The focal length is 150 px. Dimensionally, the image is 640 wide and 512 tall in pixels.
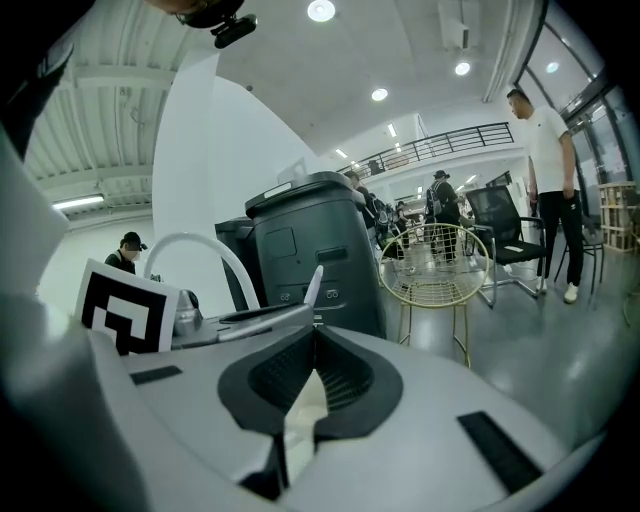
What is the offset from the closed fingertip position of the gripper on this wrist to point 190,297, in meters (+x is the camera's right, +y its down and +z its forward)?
(-0.106, -0.014, 0.000)

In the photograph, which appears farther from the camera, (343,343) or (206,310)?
(206,310)

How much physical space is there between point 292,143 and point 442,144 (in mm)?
4581

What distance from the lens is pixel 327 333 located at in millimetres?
92

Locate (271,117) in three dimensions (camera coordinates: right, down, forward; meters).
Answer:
(-0.808, -2.320, 2.002)

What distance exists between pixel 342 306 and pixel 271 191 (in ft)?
1.81

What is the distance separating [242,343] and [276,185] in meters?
2.27

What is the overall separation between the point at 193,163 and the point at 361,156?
611.0cm

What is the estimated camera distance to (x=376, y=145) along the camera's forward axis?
15.045 ft

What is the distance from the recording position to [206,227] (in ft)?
1.74

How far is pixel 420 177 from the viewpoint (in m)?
4.05

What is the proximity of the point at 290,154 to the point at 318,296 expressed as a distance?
259.6 cm

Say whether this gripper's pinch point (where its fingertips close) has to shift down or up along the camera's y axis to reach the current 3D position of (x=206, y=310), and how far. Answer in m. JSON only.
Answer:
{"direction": "down", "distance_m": 0.171}

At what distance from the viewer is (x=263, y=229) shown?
2.278 ft

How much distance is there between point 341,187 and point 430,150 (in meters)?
5.55

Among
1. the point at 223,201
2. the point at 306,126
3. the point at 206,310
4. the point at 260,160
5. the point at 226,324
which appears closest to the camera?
the point at 226,324

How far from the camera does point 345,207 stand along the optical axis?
59.1cm

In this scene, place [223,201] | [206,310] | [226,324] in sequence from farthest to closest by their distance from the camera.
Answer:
[223,201], [206,310], [226,324]

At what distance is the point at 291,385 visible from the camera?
0.255ft

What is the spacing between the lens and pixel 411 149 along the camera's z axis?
13.259 feet

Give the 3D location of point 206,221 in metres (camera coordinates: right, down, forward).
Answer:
(-0.460, -0.131, 0.530)

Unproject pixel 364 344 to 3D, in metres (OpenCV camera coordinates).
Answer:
(0.026, 0.051, 0.076)

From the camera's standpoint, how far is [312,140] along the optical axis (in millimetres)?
4933

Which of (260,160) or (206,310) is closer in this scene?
(206,310)

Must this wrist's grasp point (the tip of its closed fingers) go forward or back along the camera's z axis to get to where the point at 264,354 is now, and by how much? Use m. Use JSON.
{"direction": "back", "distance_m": 0.041}

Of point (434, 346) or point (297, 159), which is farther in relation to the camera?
point (297, 159)

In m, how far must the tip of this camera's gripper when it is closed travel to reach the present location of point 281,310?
0.04
